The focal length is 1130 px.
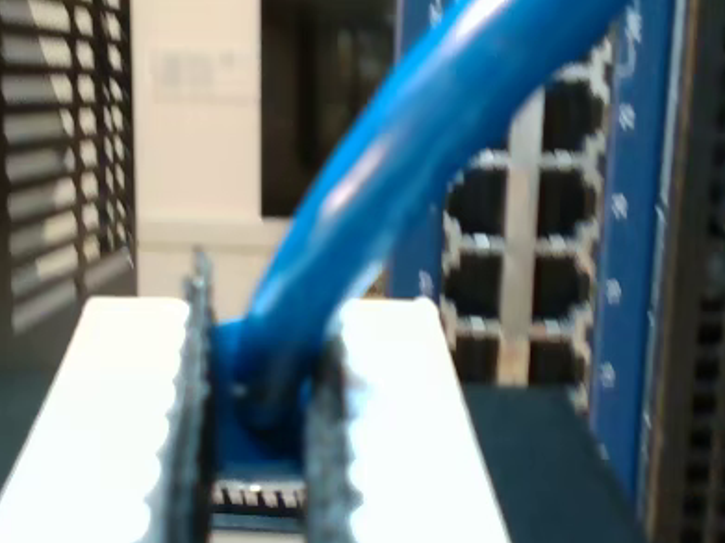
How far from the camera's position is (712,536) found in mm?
198

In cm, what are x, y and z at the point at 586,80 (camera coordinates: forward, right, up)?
(19.5, 3.7, 3.2)

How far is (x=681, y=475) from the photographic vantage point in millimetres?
199

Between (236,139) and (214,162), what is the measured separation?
0.031 m

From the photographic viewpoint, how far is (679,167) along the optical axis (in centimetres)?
19.3

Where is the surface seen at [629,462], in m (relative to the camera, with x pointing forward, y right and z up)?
(0.203, 0.047, -0.034)

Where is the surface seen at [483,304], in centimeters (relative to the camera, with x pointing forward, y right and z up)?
(20.2, 2.1, -0.6)

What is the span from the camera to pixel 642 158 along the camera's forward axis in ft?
0.645

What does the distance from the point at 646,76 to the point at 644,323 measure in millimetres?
42

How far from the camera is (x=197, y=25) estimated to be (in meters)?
1.075

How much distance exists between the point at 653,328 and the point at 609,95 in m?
0.041

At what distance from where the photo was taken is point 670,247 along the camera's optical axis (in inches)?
7.69

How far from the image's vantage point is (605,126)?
196mm

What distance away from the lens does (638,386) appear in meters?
0.202

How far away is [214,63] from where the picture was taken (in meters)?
1.085
